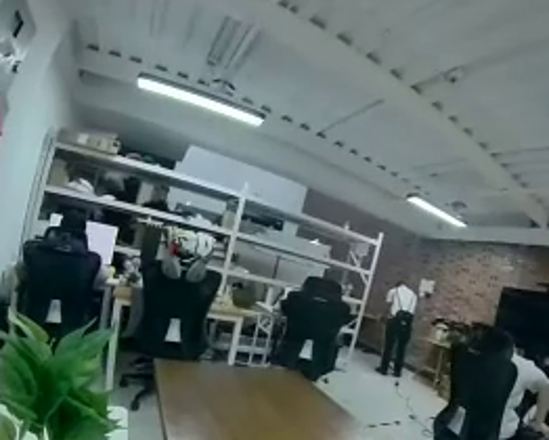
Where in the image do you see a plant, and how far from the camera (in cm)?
(51, 413), 20 cm
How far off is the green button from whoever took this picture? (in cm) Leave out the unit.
green button not visible
